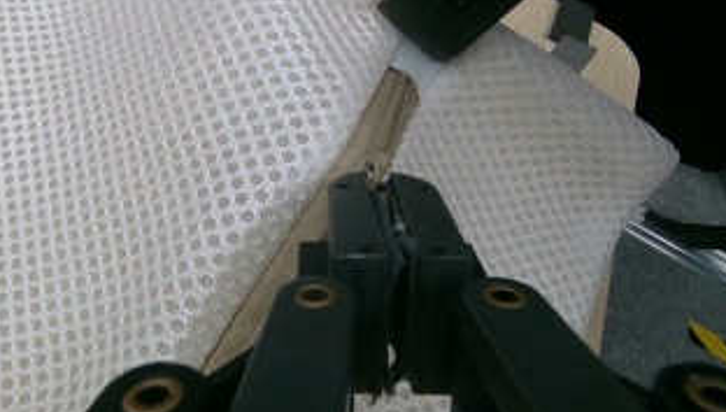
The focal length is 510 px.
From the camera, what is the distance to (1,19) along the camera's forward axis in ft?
0.547

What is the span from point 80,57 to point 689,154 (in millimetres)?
1289

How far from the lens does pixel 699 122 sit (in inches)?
41.85

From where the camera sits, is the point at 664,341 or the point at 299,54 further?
the point at 664,341

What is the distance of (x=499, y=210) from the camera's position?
0.550ft

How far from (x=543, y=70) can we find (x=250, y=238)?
0.114m

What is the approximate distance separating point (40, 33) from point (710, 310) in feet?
4.231

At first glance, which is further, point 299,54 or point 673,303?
point 673,303

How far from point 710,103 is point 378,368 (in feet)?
3.875

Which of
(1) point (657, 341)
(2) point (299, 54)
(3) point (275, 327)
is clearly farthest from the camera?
(1) point (657, 341)

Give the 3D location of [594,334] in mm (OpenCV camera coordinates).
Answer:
(84, 46, 190)

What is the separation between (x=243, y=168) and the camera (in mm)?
142

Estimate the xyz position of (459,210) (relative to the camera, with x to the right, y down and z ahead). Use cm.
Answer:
(3.1, 0.1, 16.5)

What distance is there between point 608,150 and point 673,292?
1.096 m

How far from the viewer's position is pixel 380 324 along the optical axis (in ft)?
0.267

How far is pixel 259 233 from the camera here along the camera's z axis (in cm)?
13.9

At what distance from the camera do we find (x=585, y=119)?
175mm

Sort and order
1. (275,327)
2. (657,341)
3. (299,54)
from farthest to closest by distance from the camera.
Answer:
(657,341) > (299,54) > (275,327)

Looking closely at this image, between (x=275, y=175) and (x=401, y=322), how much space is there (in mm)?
71

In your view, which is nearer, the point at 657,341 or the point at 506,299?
the point at 506,299

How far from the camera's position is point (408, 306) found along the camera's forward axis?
8.1 cm

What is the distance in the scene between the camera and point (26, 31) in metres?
0.168

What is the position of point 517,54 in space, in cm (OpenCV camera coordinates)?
(5.3, -5.2, 17.4)
